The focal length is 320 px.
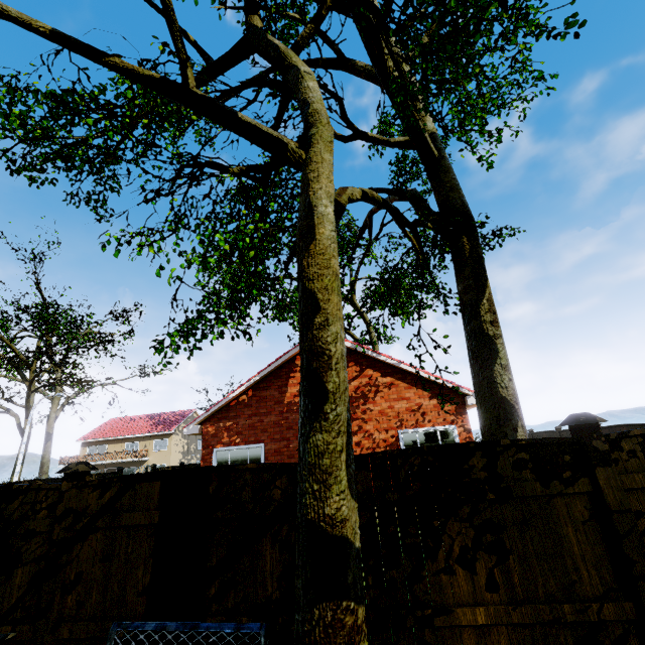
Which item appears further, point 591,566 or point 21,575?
point 21,575

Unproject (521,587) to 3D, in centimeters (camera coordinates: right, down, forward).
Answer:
(192, 255, 311)

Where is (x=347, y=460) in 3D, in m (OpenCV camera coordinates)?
(0.17, 0.96, 2.26)

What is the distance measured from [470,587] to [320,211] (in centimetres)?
391

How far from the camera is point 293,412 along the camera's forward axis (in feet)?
40.7

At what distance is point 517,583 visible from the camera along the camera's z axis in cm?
312

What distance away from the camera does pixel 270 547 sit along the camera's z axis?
354 cm

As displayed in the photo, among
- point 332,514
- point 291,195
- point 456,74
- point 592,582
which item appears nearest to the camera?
point 332,514

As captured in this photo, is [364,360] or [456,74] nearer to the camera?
[456,74]

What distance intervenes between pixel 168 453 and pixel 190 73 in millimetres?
45511

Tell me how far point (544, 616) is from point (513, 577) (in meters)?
0.34

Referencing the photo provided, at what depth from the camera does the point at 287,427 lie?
12234mm

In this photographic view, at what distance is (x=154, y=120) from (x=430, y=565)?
25.4 feet

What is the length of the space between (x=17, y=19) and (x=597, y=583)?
8522mm

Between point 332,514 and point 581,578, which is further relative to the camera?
point 581,578

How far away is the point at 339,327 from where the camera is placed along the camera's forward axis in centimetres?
262

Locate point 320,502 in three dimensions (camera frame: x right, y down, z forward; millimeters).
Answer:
(-10, 1171, 2100)

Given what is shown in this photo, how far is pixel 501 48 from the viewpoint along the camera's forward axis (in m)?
4.15

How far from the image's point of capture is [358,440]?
1170 centimetres

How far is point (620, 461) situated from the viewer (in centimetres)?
334

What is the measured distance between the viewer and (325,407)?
2328mm

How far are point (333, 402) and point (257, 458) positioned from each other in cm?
1096

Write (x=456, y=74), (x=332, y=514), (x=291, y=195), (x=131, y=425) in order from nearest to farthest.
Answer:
(x=332, y=514) → (x=456, y=74) → (x=291, y=195) → (x=131, y=425)
